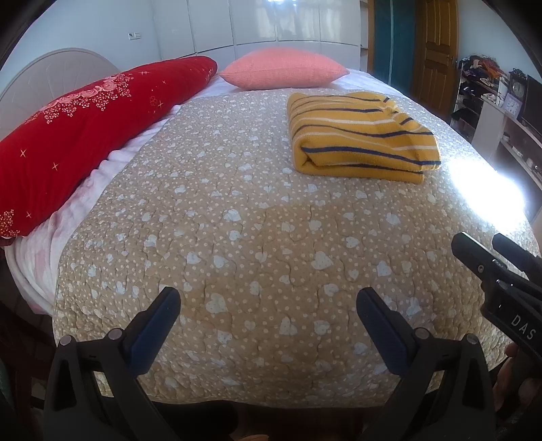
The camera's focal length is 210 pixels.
20 cm — is the pink pillow closer than that to the camera? no
In this picture, how far from the camera is the beige heart-patterned bedspread at <254, 220>? (Unit: centimetres) 21.5
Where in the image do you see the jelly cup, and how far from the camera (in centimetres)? not in view
Next, the distance between pixel <232, 100> and pixel <315, 122>. (Unit: centimetres) 38.5
